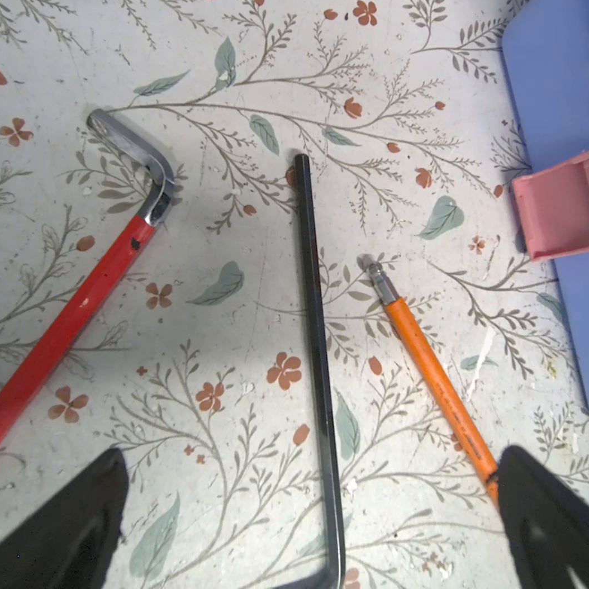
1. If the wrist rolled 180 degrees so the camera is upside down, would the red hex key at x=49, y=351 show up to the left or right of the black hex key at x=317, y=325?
Right
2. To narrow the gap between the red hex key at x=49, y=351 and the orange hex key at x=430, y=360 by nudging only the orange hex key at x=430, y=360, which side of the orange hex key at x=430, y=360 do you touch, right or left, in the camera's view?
Right
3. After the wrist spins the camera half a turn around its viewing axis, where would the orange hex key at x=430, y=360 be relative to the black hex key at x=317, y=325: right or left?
Left
